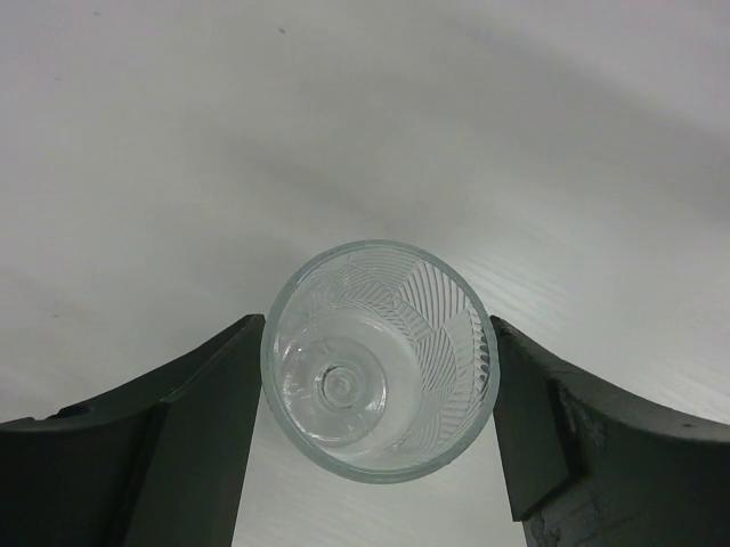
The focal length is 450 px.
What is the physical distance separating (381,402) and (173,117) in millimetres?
222

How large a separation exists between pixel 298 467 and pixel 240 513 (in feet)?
0.124

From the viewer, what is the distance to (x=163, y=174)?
0.267 metres

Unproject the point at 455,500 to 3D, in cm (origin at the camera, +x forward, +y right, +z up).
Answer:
(25.6, 4.9, -13.1)

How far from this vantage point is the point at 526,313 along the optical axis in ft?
0.933

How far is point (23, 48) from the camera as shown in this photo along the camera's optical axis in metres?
0.268

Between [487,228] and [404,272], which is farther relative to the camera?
[487,228]

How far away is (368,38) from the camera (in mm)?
306

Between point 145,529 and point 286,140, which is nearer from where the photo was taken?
point 145,529

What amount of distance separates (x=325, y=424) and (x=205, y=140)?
200 mm

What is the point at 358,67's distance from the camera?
0.984ft

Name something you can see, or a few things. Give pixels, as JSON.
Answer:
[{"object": "wine glass", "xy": [379, 359]}]

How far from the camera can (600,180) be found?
1.023 feet

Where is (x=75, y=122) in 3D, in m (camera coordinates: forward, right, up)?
(0.265, -0.177, 0.091)

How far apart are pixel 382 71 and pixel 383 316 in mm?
210

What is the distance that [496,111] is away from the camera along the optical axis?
1.016ft

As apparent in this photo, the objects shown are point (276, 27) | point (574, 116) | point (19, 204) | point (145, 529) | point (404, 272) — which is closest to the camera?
point (145, 529)

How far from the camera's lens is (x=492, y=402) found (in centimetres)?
12.2
